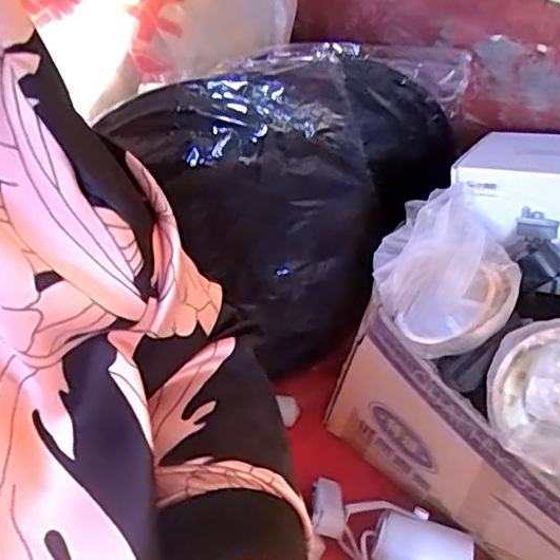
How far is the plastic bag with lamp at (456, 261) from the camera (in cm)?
66.0
